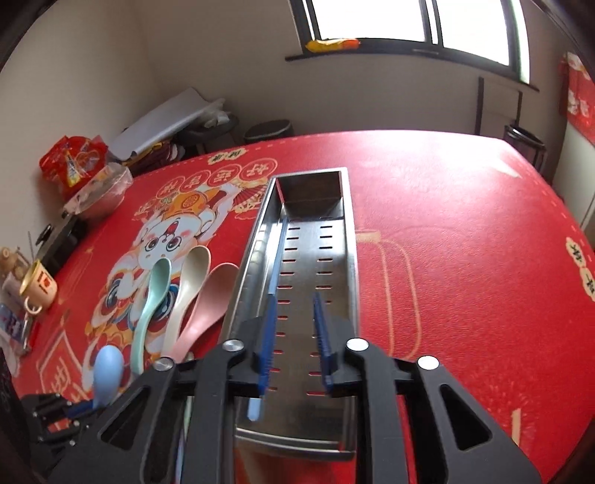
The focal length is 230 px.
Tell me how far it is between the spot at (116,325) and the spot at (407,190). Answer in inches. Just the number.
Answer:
16.8
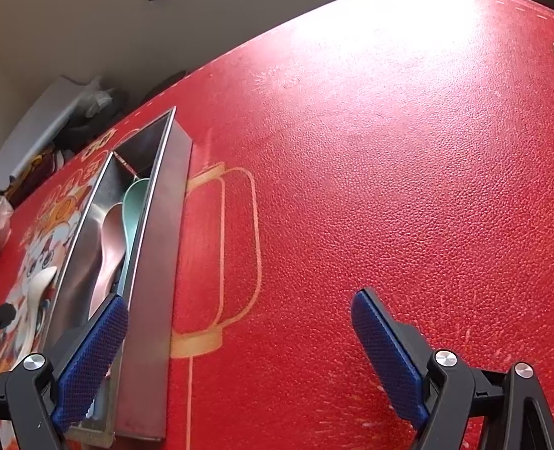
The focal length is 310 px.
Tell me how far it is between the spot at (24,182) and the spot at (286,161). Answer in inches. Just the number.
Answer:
36.4
